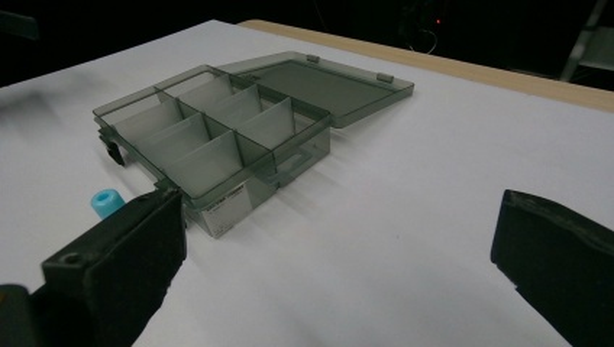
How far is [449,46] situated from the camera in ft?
4.864

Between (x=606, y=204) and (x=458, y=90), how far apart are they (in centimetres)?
17.7

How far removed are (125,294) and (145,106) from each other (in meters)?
0.315

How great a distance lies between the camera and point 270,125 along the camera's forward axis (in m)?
0.280

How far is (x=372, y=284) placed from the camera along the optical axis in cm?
18.5

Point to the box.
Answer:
(217, 136)

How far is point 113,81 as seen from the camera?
47.2 cm

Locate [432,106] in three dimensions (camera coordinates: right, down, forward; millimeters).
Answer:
(130, -69, 325)

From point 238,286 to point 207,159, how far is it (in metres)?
0.103

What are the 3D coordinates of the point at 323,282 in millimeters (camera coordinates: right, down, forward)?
(10, 66, 188)

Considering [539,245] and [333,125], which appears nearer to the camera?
[539,245]

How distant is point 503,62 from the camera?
1.335 m

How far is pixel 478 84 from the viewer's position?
344 millimetres

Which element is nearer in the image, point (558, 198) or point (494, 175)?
point (558, 198)

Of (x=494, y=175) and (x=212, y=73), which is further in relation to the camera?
(x=212, y=73)

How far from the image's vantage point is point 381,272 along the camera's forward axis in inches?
7.46

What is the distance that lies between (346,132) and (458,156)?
102 millimetres

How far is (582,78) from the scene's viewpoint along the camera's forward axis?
1.268 m
